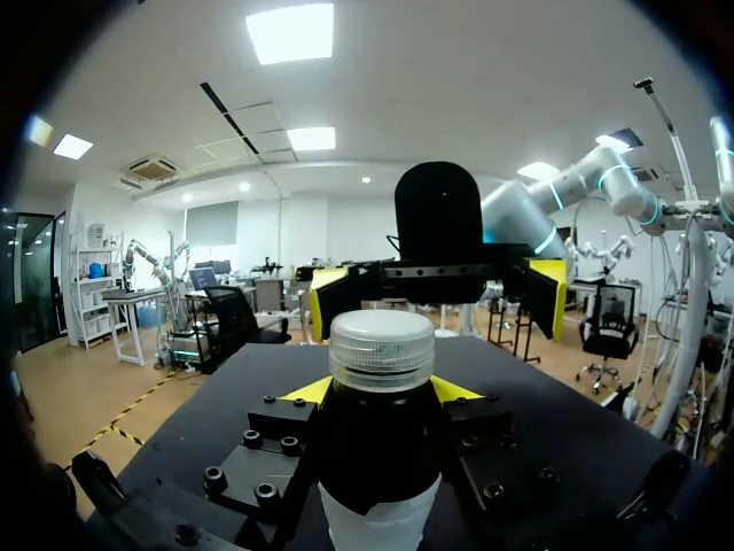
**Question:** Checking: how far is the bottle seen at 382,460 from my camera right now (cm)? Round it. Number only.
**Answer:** 7

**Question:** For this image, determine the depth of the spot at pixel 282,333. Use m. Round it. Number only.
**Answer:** 1.47

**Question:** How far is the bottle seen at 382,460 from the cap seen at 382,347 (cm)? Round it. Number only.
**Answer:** 5

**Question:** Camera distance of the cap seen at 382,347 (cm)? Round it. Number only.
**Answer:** 7

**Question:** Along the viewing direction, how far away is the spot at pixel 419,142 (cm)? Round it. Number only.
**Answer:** 248

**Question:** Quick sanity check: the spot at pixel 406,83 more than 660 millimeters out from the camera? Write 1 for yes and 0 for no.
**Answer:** 1

